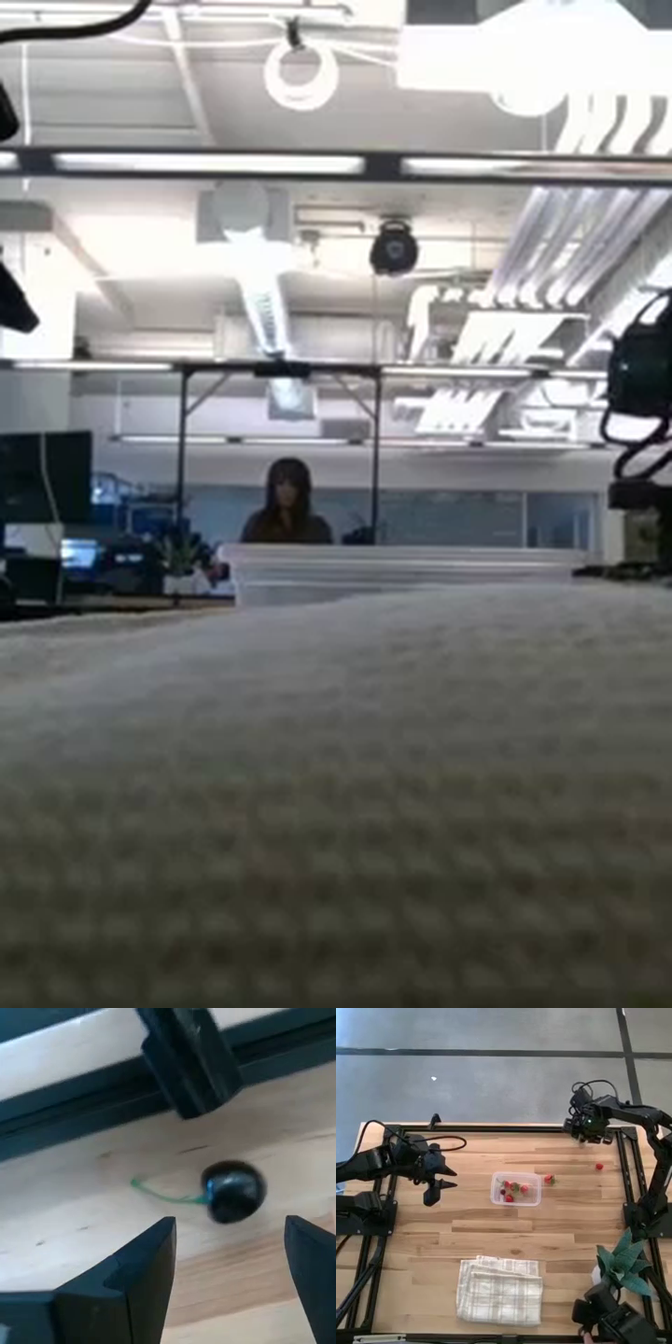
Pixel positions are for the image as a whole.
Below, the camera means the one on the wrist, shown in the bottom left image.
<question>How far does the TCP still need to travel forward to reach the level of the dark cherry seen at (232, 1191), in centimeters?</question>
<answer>0.9 cm</answer>
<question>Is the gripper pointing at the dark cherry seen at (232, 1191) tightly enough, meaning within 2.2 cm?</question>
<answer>yes</answer>
